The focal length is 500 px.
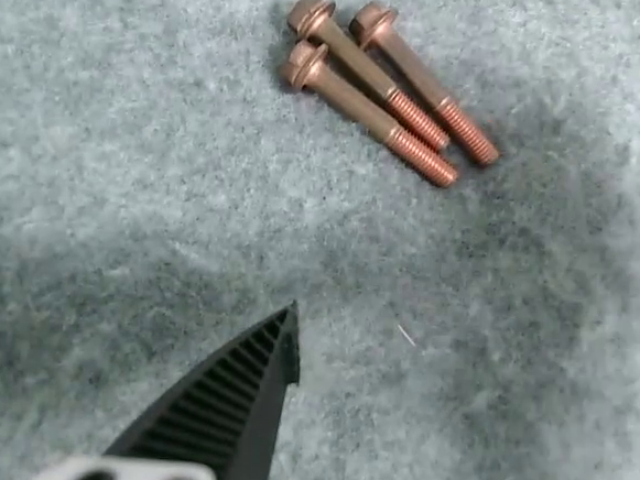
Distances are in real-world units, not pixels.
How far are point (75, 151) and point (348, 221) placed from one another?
0.096 m

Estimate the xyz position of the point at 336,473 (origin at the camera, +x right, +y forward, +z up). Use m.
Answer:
(0.005, 0.161, -0.076)

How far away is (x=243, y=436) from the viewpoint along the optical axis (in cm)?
9.0

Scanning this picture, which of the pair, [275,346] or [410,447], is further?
[410,447]

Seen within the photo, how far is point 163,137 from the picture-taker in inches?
6.91

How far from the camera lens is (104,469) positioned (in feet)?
0.244

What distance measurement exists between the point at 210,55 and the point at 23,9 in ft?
0.217

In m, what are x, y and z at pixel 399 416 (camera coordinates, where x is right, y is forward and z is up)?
(0.027, 0.168, -0.060)

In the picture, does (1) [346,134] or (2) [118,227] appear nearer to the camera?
(2) [118,227]

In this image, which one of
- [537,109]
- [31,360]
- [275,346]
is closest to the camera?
[275,346]

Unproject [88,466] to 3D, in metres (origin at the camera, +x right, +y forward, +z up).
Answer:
(-0.034, 0.074, -0.033)

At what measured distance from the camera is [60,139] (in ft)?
0.555

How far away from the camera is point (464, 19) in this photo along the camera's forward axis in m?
0.209

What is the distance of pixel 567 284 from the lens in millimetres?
188

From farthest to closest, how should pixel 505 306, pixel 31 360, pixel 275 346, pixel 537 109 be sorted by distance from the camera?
1. pixel 537 109
2. pixel 505 306
3. pixel 31 360
4. pixel 275 346

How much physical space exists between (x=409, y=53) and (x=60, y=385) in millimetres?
166

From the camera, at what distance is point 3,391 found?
0.496 feet

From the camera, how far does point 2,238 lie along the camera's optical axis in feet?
0.523

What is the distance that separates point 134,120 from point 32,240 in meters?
0.052

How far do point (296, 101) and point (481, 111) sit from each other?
0.075 m

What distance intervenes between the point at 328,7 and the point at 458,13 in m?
0.060

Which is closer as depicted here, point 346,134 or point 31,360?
point 31,360

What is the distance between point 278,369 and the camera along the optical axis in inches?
4.58
